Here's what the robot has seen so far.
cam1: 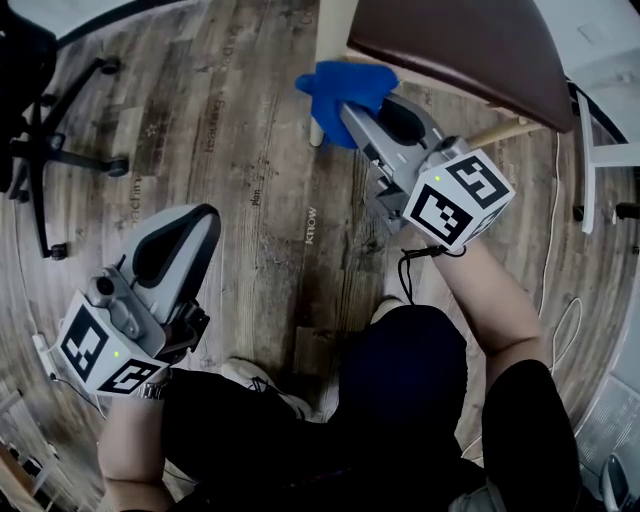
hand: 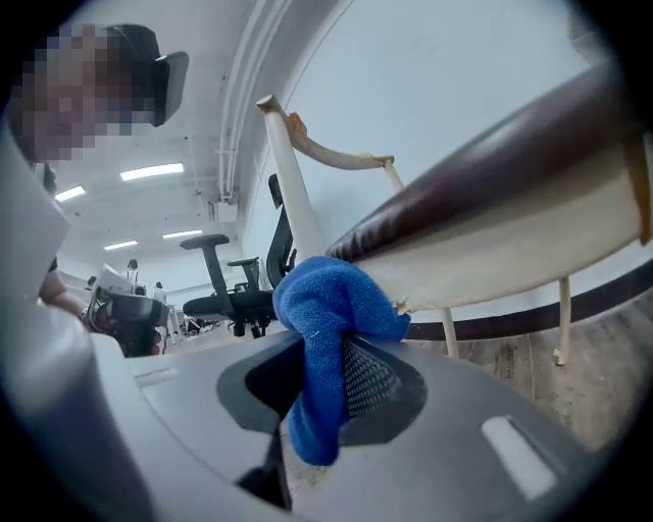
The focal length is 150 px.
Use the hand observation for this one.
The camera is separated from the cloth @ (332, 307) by 0.09 m.
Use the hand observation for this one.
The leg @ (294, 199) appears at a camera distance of 0.16 m.
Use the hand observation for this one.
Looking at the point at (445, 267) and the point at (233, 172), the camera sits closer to the point at (445, 267).
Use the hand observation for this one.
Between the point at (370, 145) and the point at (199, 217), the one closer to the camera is the point at (370, 145).
